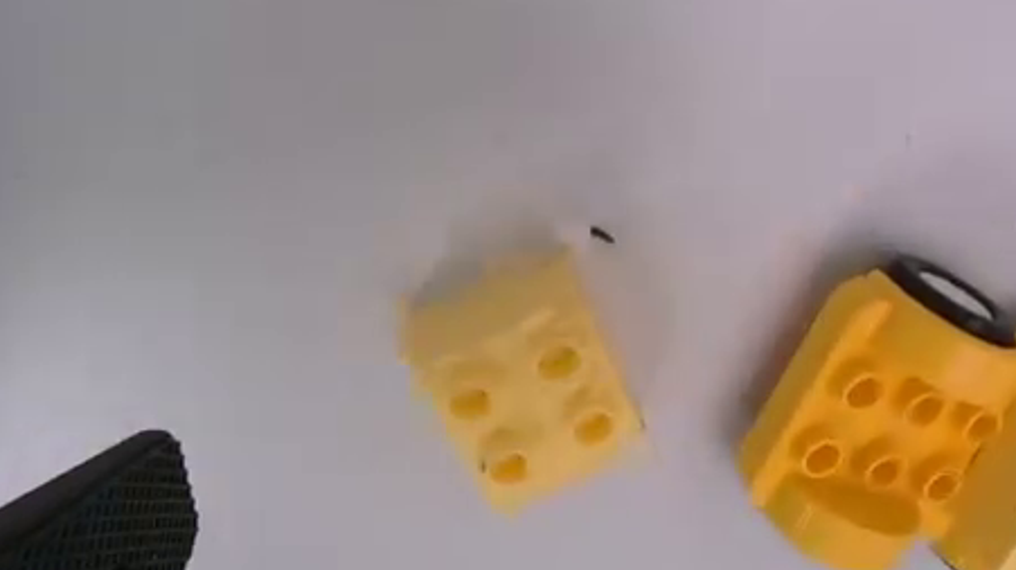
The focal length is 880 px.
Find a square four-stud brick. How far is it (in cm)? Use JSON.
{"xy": [528, 381], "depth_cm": 14.8}
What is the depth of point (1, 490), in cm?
15.8
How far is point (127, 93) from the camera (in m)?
0.137
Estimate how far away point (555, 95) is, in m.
0.154
